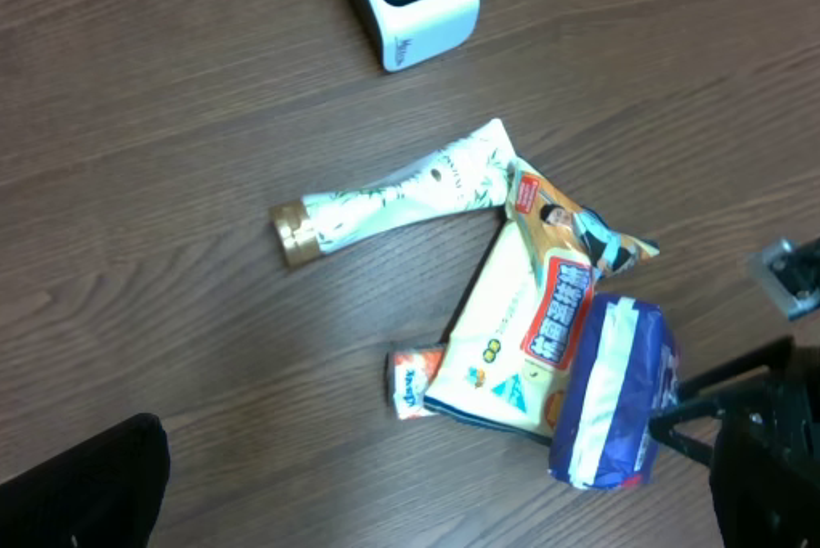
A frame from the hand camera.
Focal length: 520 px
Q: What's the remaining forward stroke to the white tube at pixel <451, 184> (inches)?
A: Still 13.0 in.
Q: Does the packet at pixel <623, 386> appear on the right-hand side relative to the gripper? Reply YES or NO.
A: YES.
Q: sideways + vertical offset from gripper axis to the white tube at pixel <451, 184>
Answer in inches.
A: Go 0.7 in right and 2.2 in down.
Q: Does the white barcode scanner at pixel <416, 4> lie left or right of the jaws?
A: Left, no doubt.
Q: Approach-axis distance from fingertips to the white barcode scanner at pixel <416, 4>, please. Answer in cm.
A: It's 38.1 cm.
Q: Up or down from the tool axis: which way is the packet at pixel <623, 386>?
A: Move down.
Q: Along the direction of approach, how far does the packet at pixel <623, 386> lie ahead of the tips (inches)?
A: 8.0 in.
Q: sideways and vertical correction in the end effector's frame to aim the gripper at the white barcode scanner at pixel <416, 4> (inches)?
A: Go 0.4 in left and 2.9 in up.
